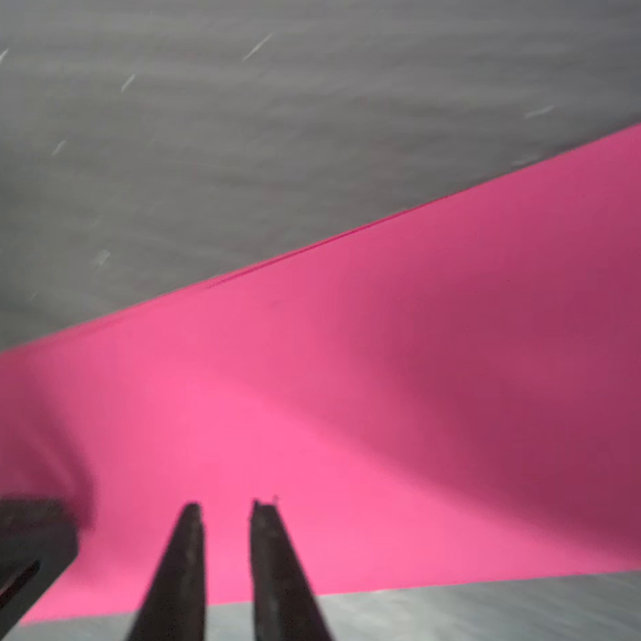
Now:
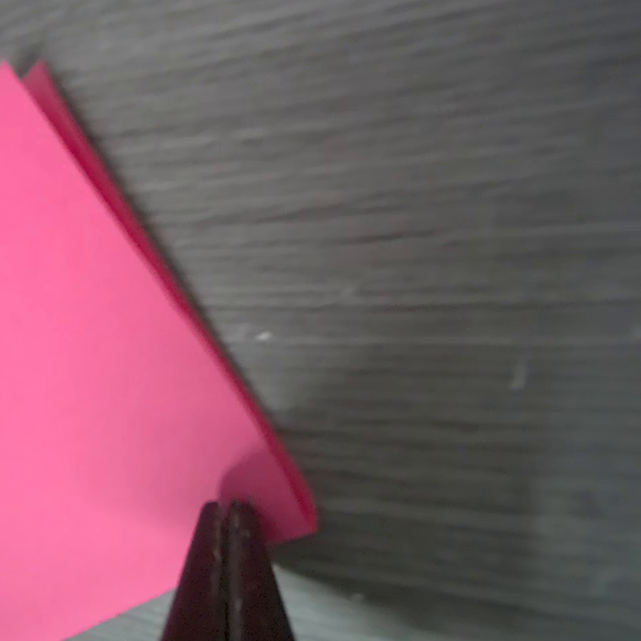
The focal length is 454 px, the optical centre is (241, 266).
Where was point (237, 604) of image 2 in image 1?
on the gripper
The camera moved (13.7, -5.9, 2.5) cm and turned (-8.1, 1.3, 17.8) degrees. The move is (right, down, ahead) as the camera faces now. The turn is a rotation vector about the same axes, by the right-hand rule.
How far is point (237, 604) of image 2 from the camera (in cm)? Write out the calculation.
Same point in image 1: it moves with the camera, so can't triangulate
Depth ~ 6.8 cm
